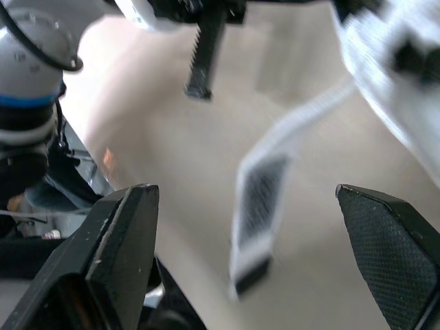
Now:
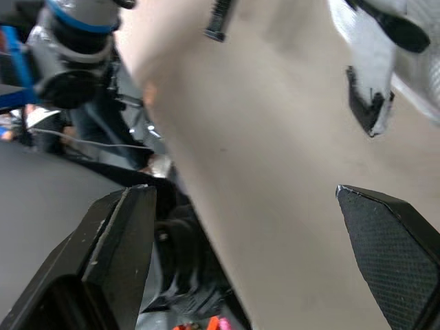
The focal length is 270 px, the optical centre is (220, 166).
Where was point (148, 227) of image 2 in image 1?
on the gripper
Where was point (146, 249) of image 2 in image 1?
on the gripper
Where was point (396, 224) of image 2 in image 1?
on the gripper
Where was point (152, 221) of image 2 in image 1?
on the gripper
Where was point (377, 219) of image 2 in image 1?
on the gripper
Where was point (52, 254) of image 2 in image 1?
on the gripper
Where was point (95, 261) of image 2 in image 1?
on the gripper
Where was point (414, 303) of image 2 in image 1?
on the gripper
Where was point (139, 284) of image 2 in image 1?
on the gripper
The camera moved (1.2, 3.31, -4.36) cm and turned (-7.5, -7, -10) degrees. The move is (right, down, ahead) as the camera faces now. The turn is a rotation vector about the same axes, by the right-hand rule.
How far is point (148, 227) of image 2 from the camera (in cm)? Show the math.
In image 1: it moves with the camera, so can't triangulate
Estimated depth: about 9.2 cm
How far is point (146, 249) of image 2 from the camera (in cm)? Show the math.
In image 1: it moves with the camera, so can't triangulate
Estimated depth: about 8.9 cm
